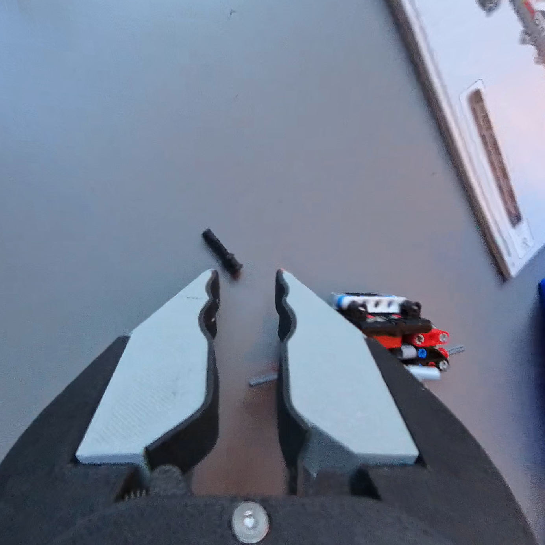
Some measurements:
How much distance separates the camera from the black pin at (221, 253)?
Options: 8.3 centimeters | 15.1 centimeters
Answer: 15.1 centimeters
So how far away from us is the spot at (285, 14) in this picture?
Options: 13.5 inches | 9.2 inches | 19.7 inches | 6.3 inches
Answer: 6.3 inches
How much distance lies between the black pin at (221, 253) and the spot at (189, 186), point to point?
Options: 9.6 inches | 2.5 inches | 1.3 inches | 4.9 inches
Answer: 1.3 inches
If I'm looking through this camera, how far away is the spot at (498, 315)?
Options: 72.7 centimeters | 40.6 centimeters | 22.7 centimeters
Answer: 22.7 centimeters
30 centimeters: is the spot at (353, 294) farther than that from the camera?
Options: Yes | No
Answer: No
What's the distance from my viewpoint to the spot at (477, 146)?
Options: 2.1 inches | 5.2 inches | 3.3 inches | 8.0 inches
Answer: 8.0 inches
